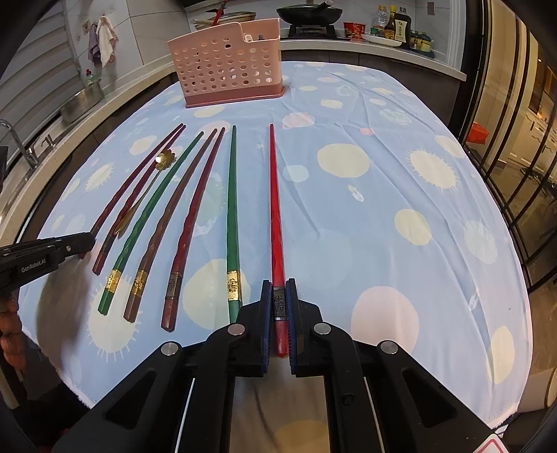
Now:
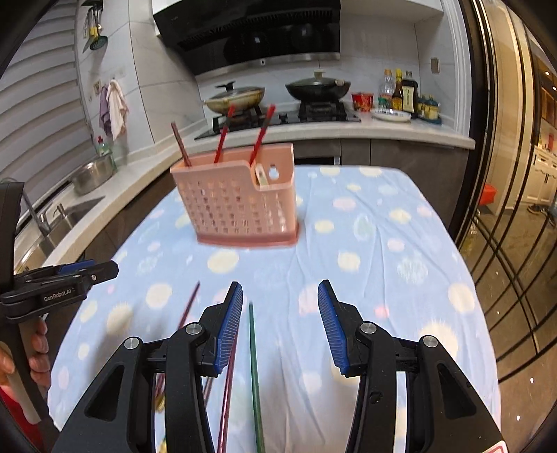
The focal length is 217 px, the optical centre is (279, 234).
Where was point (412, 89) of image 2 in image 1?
[404, 22]
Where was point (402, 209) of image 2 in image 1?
[385, 88]
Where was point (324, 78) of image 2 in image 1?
[315, 5]
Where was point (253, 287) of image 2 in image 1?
[238, 118]
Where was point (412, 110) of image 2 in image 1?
[403, 41]
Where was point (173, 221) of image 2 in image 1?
[163, 103]
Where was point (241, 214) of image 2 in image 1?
[230, 70]
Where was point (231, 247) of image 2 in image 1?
[218, 103]
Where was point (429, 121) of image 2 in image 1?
[421, 52]
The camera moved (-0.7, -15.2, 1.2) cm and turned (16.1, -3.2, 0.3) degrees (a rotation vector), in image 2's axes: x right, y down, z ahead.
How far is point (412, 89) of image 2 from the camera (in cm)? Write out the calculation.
Same point in image 1: (404, 22)
Lens distortion: too large to triangulate
Depth ≈ 74.4 cm
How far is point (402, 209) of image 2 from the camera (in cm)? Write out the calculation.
Same point in image 1: (385, 88)
Lens distortion: too large to triangulate
Depth ≈ 38.5 cm
